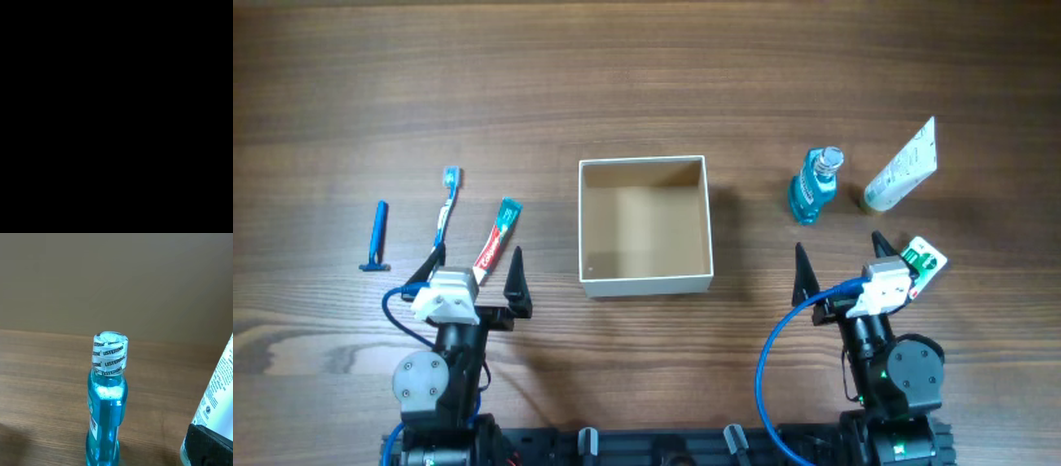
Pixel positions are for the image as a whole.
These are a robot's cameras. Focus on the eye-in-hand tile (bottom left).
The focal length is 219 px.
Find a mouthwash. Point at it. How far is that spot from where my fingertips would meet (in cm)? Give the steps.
Where the fingertips would meet: pixel (86, 433), depth ≈ 9.5 cm
Mouthwash: pixel (107, 414), depth ≈ 19.6 cm
Forward = object depth - fingertip depth = 19.6 - 9.5 = 10.1 cm
Right of the fingertips ≈ 1.9 cm
Down from the fingertips ≈ 2.0 cm
Straight-line distance = sqrt(forward^2 + right^2 + down^2) = sqrt(10.1^2 + 1.9^2 + 2.0^2) = 10.5 cm
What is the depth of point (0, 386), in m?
0.412
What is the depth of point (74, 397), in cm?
39.0
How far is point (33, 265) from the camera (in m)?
0.548
